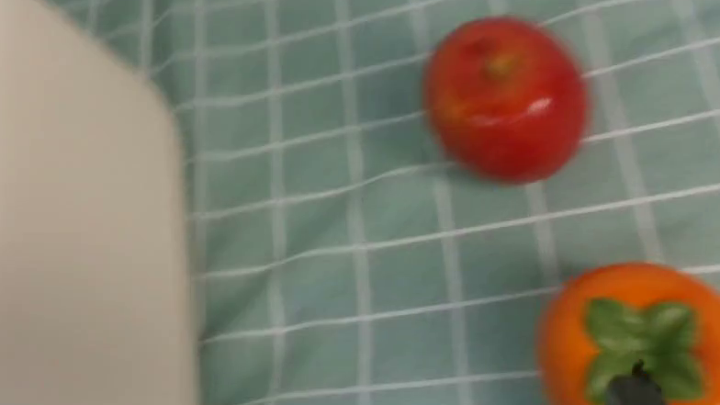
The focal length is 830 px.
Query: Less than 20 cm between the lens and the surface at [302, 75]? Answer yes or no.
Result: no
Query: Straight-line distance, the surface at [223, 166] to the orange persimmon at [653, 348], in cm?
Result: roughly 30.3 cm
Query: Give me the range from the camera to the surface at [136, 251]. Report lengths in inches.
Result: roughly 17.4 in
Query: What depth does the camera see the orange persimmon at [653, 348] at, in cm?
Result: roughly 32.0 cm
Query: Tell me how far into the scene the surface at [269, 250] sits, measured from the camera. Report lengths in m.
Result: roughly 0.486 m
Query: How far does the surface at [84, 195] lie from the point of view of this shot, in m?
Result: roughly 0.422 m
